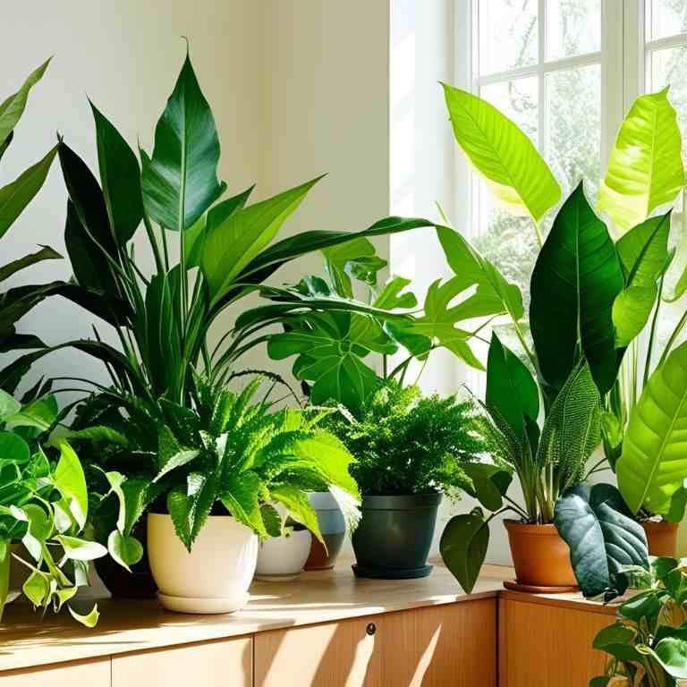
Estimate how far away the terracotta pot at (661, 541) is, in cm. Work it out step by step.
Edge pixels: (661, 520), (661, 557)
Actual span ≈ 6.6 cm
Span in the image = 557 − 520 = 37 px
Focal length ≈ 1080 px
Distance = focal length × actual span / span in the image = 1080 × 6.6 / 37 = 192.6 cm
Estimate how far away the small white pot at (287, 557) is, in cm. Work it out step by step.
Edge pixels: (257, 553), (310, 553)
Actual span ≈ 10.3 cm
Span in the image = 310 − 257 = 53 px
Distance = focal length × actual span / span in the image = 1080 × 10.3 / 53 = 209.9 cm
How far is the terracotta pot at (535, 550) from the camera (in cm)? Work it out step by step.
Edge pixels: (504, 520), (577, 586)
Actual span ≈ 17.7 cm
Span in the image = √((577 − 504)² + (586 − 520)²) = 98 px
Distance = focal length × actual span / span in the image = 1080 × 17.7 / 98 = 195.1 cm
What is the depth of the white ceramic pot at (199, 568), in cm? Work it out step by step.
Edge pixels: (147, 550), (258, 550)
Actual span ≈ 17.8 cm
Span in the image = 258 − 147 = 111 px
Distance = focal length × actual span / span in the image = 1080 × 17.8 / 111 = 173.2 cm
